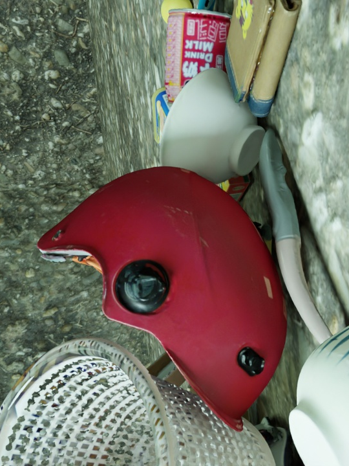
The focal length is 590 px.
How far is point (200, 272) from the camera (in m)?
0.44
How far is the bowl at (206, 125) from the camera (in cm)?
56.7
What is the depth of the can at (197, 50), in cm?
60.6
